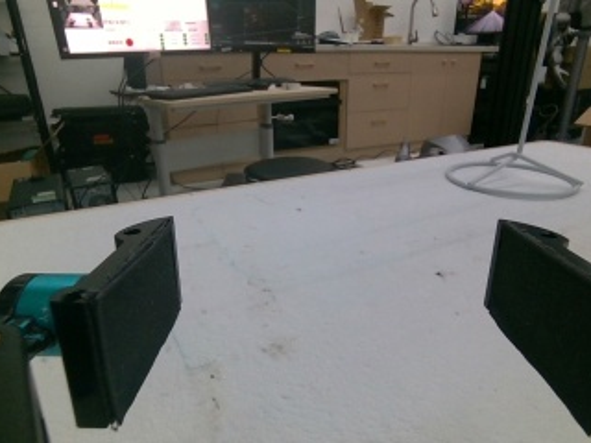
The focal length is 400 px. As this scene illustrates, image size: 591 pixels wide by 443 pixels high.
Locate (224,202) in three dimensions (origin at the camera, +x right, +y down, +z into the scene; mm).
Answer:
(-71, -19, 399)

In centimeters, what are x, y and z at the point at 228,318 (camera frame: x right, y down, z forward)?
(-3.7, 5.3, 21.9)

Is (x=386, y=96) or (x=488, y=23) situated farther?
(x=488, y=23)

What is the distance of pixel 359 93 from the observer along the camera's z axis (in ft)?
8.517

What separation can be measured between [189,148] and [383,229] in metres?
1.597

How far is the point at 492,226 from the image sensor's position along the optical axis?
1.151ft

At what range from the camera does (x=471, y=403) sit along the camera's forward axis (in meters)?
0.167

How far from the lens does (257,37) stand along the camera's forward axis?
68.27 inches

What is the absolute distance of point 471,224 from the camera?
0.358 m

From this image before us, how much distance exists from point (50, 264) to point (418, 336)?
0.243 metres

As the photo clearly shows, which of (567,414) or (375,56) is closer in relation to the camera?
(567,414)

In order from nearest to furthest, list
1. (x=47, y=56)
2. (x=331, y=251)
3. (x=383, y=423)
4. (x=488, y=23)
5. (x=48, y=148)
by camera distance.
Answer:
(x=383, y=423)
(x=331, y=251)
(x=48, y=148)
(x=47, y=56)
(x=488, y=23)

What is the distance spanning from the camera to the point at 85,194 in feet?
4.427

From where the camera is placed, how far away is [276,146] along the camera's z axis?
8.711 feet

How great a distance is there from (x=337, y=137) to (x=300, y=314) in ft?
8.604

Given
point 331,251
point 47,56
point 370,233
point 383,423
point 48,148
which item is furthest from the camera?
point 47,56

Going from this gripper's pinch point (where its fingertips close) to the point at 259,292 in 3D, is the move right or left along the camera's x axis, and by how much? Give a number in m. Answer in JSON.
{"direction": "left", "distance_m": 0.032}

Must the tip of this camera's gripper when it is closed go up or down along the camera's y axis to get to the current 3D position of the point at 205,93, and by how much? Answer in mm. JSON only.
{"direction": "up", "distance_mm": 489}

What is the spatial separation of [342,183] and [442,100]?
275.1cm

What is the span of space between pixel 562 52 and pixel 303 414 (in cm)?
323.7

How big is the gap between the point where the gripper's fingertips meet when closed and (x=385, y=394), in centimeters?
9.4

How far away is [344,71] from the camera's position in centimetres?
249.9

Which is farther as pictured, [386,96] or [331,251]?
[386,96]

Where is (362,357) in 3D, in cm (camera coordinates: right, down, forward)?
(3.2, 6.5, 19.2)

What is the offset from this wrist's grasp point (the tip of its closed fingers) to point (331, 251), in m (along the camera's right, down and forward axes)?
(0.017, 0.016, 0.185)

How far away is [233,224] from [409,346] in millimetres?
193

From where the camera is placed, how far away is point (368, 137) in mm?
2735
